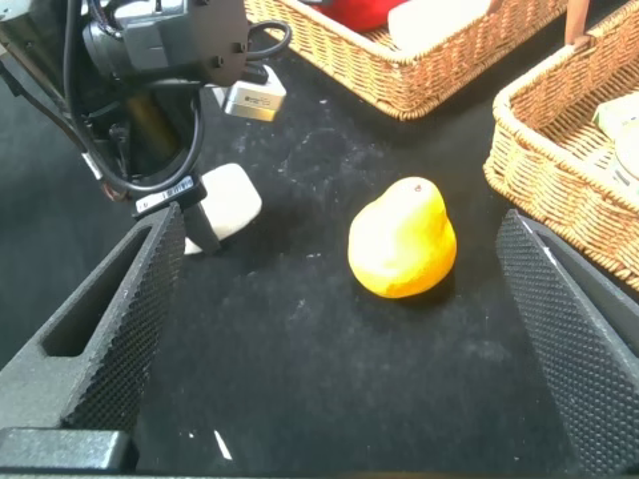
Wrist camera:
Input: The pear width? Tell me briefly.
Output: Looks like 70 millimetres.
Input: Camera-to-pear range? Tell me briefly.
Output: About 266 millimetres from the camera.
